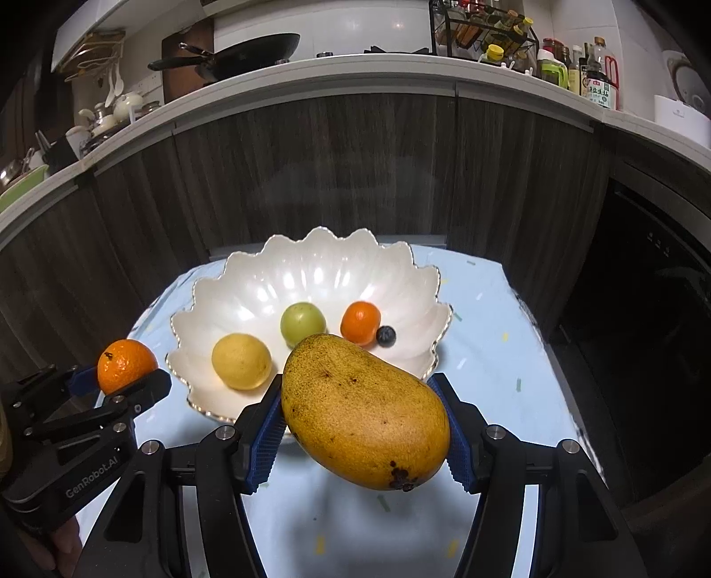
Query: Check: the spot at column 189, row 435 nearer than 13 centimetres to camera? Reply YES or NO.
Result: NO.
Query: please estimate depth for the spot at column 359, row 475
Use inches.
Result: 2.9 inches.
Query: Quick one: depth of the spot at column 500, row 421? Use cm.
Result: 20.5 centimetres.
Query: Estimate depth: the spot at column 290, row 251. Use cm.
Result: 35.6 centimetres.
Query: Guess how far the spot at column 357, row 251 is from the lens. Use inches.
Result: 13.7 inches.
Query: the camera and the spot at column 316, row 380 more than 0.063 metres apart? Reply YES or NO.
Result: YES.
